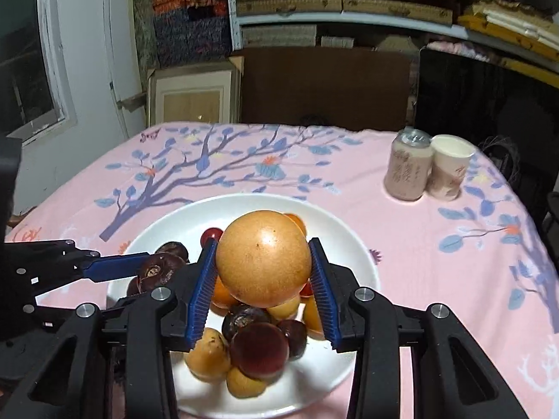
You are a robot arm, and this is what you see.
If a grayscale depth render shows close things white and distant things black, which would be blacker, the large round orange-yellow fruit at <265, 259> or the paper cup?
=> the paper cup
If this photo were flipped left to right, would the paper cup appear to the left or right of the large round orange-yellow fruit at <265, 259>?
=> left
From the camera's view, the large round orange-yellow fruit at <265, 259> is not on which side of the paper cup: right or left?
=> right
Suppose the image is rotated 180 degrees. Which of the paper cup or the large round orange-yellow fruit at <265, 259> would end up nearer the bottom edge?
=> the paper cup
